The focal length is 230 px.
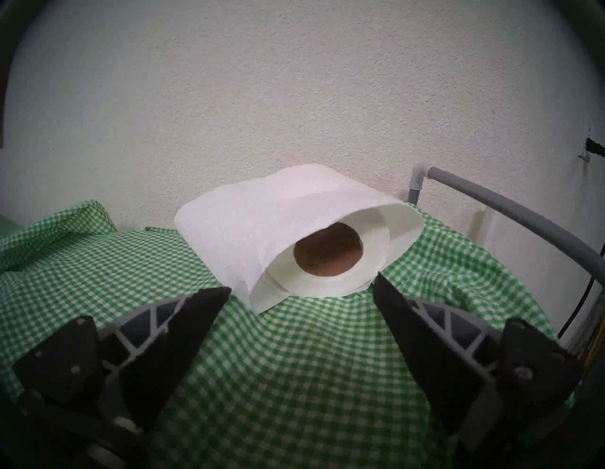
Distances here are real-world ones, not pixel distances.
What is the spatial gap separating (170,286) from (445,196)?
0.371 m

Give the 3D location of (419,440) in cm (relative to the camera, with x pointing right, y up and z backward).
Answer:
(4.5, -7.9, -6.9)

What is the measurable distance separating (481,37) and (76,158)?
1.946 feet

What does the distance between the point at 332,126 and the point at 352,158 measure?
0.050 meters

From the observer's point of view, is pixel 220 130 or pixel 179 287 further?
pixel 220 130

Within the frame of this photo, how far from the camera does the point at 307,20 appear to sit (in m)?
0.230

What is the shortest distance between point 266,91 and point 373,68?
0.132 metres

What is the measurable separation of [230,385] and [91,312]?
0.096 meters

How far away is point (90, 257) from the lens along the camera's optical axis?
17.2 centimetres

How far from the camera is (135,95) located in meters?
0.247

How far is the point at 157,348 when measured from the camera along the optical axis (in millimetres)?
64

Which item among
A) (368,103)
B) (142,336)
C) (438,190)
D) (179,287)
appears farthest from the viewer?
(438,190)

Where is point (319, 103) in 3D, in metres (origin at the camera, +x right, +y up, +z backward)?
(0.025, 0.153, -0.271)

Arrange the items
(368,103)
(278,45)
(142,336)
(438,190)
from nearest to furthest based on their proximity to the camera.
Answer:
1. (142,336)
2. (278,45)
3. (368,103)
4. (438,190)

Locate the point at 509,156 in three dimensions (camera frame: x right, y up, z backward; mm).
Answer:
(337, 117, -310)

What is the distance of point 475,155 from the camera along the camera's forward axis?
308mm

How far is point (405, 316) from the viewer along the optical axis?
84mm

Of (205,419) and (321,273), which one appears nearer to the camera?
(205,419)

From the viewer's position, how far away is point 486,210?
0.318 m

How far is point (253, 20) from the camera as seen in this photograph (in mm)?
226

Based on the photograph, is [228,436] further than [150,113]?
No

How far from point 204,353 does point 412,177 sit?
28.4 cm

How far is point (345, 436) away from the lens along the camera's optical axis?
0.241 ft
